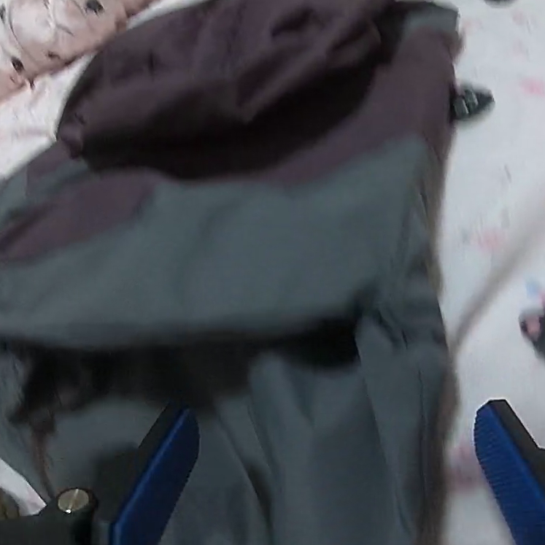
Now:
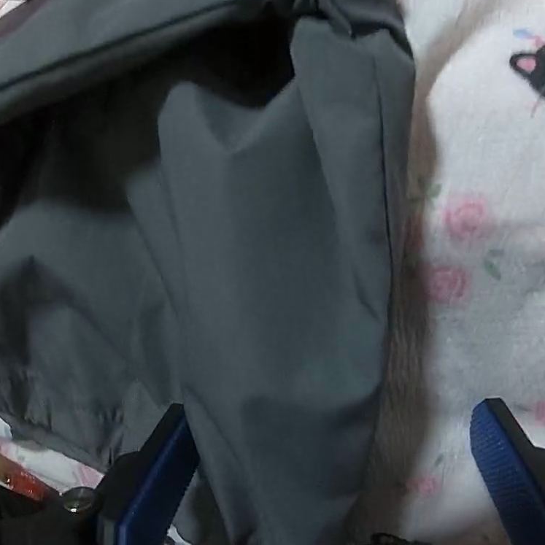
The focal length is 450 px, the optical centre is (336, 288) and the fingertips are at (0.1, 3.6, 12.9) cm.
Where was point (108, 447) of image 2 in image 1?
out of view
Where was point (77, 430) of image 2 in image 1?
out of view
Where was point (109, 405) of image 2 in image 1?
[192, 544]
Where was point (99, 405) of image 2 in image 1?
out of view
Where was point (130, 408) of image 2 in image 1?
out of view
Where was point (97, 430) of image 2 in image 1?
out of view
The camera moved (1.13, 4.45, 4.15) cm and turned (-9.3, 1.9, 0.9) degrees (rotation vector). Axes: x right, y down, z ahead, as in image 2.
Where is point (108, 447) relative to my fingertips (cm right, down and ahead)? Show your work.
Same point in image 1: out of view, so can't triangulate
Depth ≈ 13.8 cm
Right of the camera ≈ -8.1 cm
Down from the camera ≈ 5.7 cm
From the fingertips = (right, down, depth) − fingertips = (-8.1, 5.7, 13.8) − (0.1, 3.6, 12.9) = (-8.2, 2.1, 0.9) cm
Between the fingers? no
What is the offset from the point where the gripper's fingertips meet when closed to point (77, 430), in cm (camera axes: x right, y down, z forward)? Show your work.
Same point in image 1: out of view, so can't triangulate
Depth ≈ 14.0 cm
Right of the camera ≈ -9.6 cm
Down from the camera ≈ 5.2 cm
From the fingertips = (right, down, depth) − fingertips = (-9.6, 5.2, 14.0) − (0.1, 3.6, 12.9) = (-9.7, 1.6, 1.1) cm
Between the fingers? no
